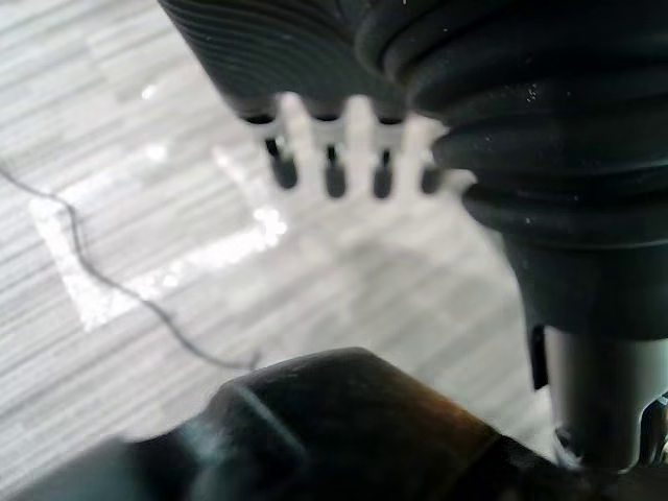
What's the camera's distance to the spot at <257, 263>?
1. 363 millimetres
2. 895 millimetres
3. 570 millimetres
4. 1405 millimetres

3

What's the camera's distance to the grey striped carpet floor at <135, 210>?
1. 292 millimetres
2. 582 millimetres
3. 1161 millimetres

2

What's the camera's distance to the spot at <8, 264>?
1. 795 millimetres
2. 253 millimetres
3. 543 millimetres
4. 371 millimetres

3

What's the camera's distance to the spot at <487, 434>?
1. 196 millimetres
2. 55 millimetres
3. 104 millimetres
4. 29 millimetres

3

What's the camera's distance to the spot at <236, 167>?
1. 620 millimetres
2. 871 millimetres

1

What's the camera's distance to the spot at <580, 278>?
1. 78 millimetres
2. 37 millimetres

1

